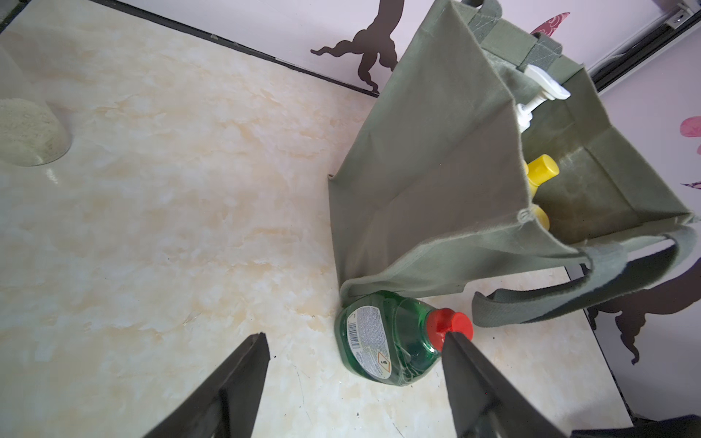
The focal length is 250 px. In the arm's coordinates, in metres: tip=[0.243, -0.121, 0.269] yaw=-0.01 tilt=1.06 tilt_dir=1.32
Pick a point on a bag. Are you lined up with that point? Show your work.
Bag: pixel (439, 122)
Where the gripper would land, going straight down: (271, 361)
Offset right in the picture ~ 0.089 m
Offset up in the picture ~ 0.173 m
Picture right, in the arm's axes = (cos(yaw), sin(yaw)) = (cos(-0.01), sin(-0.01)) = (1.000, -0.010)
Picture up, in the arm's axes = (-sin(yaw), cos(yaw)) = (0.010, 1.000)
Move = offset right * picture right + offset up * picture up = 0.089 * (1.000, -0.010) + 0.173 * (0.010, 1.000) = (0.091, 0.172) m
Goal = tip + move = (0.243, -0.121) + (0.091, 0.172) = (0.334, 0.051) m
Length of the move = sqrt(0.091**2 + 0.172**2) = 0.195 m
Lined up (within 0.02 m)? 0.195 >= 0.02, so no
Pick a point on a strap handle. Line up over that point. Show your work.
Strap handle: pixel (617, 271)
Where the gripper would land, going straight down: (271, 361)
Offset right in the picture ~ 0.151 m
Offset up in the picture ~ 0.039 m
Picture right, in the arm's axes = (cos(yaw), sin(yaw)) = (cos(-0.01), sin(-0.01)) = (1.000, -0.010)
Picture up, in the arm's axes = (-sin(yaw), cos(yaw)) = (0.010, 1.000)
Move = offset right * picture right + offset up * picture up = 0.151 * (1.000, -0.010) + 0.039 * (0.010, 1.000) = (0.151, 0.037) m
Goal = tip + move = (0.243, -0.121) + (0.151, 0.037) = (0.394, -0.084) m
Length of the move = sqrt(0.151**2 + 0.037**2) = 0.155 m
Lined up before the move (within 0.02 m)? 0.155 >= 0.02, so no
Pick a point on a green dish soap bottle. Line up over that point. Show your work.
Green dish soap bottle: pixel (390, 330)
Where the gripper would land, going straight down: (271, 361)
Offset right in the picture ~ 0.088 m
Offset up in the picture ~ 0.022 m
Picture right, in the arm's axes = (cos(yaw), sin(yaw)) = (cos(-0.01), sin(-0.01)) = (1.000, -0.010)
Picture up, in the arm's axes = (-sin(yaw), cos(yaw)) = (0.010, 1.000)
Move = offset right * picture right + offset up * picture up = 0.088 * (1.000, -0.010) + 0.022 * (0.010, 1.000) = (0.088, 0.021) m
Goal = tip + move = (0.243, -0.121) + (0.088, 0.021) = (0.331, -0.100) m
Length of the move = sqrt(0.088**2 + 0.021**2) = 0.090 m
Lined up before the move (within 0.02 m)? 0.090 >= 0.02, so no
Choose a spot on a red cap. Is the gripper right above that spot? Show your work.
Red cap: pixel (444, 321)
Where the gripper would land, going straight down: (271, 361)
Offset right in the picture ~ 0.099 m
Offset up in the picture ~ 0.022 m
Picture right, in the arm's axes = (cos(yaw), sin(yaw)) = (cos(-0.01), sin(-0.01)) = (1.000, -0.010)
Picture up, in the arm's axes = (-sin(yaw), cos(yaw)) = (0.010, 1.000)
Move = offset right * picture right + offset up * picture up = 0.099 * (1.000, -0.010) + 0.022 * (0.010, 1.000) = (0.099, 0.021) m
Goal = tip + move = (0.243, -0.121) + (0.099, 0.021) = (0.342, -0.100) m
Length of the move = sqrt(0.099**2 + 0.021**2) = 0.101 m
Lined up (within 0.02 m)? 0.101 >= 0.02, so no
